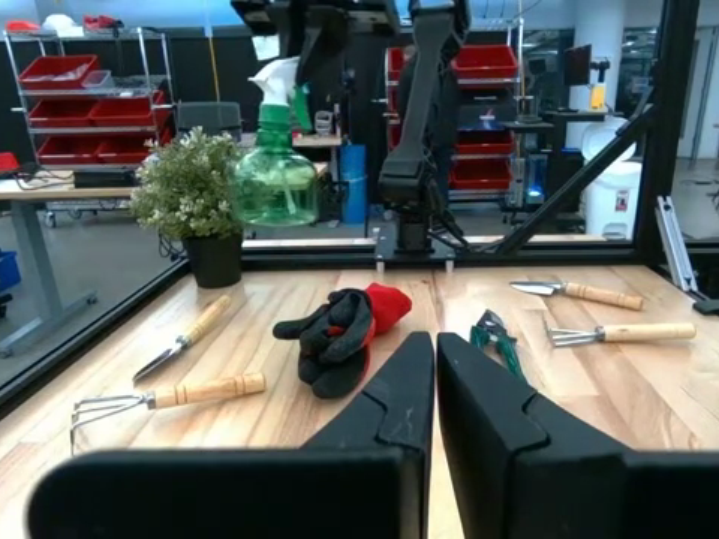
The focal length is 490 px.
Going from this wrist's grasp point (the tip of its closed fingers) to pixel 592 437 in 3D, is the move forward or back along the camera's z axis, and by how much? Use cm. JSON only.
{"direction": "back", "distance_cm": 5.0}

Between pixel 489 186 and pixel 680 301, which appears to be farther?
pixel 489 186

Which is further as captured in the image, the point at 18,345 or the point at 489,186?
the point at 489,186

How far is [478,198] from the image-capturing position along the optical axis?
4517mm

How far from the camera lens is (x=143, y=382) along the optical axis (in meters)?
0.482

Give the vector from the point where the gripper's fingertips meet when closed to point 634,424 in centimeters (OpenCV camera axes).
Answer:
(20.3, 10.4, 26.3)

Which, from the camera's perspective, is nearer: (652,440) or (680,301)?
(652,440)

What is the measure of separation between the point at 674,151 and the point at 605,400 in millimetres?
460

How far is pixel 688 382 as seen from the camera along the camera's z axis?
0.423m

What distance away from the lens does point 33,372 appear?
0.484 m

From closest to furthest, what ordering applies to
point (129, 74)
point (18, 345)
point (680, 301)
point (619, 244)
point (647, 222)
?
point (680, 301)
point (647, 222)
point (619, 244)
point (18, 345)
point (129, 74)

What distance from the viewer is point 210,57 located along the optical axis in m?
4.752

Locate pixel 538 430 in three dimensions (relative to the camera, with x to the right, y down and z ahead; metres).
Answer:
(0.023, 0.021, 0.061)

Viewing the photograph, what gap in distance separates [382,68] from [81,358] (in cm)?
435.7

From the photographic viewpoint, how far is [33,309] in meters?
2.971

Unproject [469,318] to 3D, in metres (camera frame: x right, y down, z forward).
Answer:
(0.133, 0.059, 0.578)

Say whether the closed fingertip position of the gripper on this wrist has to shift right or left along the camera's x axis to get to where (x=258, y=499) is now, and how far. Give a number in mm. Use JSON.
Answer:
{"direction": "left", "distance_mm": 25}

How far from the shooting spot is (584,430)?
61 millimetres

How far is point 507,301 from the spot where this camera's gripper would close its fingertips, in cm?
54.2

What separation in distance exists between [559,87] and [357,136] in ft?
6.226

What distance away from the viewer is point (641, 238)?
717 millimetres

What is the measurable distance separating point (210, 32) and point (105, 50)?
1.010 m

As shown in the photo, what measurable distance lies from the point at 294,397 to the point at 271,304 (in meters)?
0.232

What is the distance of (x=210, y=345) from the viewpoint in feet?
1.811

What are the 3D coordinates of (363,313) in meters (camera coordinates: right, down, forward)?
(0.004, 0.043, 0.478)

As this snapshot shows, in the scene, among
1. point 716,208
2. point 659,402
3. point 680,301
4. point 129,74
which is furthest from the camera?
point 129,74

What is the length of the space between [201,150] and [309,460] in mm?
669
